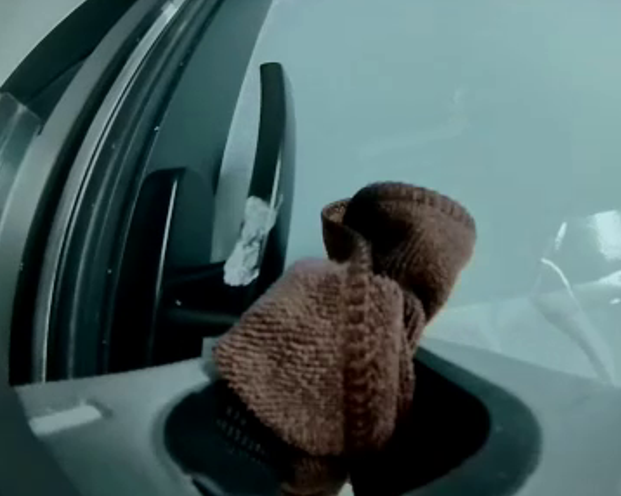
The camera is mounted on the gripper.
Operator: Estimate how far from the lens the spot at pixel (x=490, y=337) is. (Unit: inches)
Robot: The depth of the spot at pixel (x=490, y=337) is 4.0 inches.
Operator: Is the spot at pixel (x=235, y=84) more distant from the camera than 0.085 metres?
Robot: Yes
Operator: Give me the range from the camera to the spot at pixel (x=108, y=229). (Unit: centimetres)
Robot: The distance between the lens and the spot at pixel (x=108, y=229) is 9.4 centimetres.
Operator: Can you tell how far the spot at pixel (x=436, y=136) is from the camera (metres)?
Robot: From where the picture was taken, the spot at pixel (x=436, y=136) is about 0.132 metres away.
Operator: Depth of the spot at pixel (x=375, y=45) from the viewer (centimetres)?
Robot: In this image, the depth of the spot at pixel (x=375, y=45) is roughly 16.3 centimetres.
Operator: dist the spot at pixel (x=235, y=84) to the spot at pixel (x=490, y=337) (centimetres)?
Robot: The direct distance between the spot at pixel (x=235, y=84) and the spot at pixel (x=490, y=337) works out to 22.9 centimetres.
